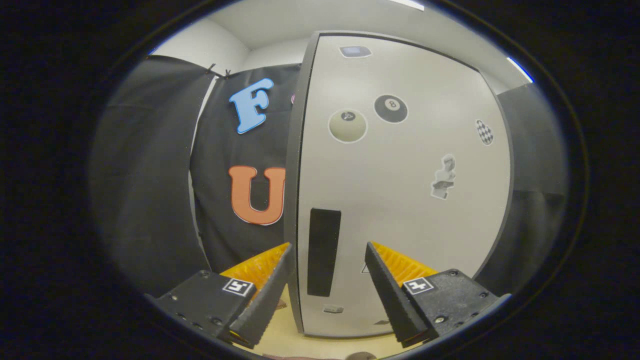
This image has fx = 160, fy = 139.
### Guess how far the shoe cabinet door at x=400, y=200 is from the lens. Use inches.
7.1 in

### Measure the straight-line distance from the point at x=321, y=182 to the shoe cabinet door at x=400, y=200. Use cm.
9.7 cm

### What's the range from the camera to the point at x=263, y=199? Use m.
0.698 m

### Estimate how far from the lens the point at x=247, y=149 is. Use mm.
717 mm

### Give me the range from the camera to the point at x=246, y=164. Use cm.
71.3 cm

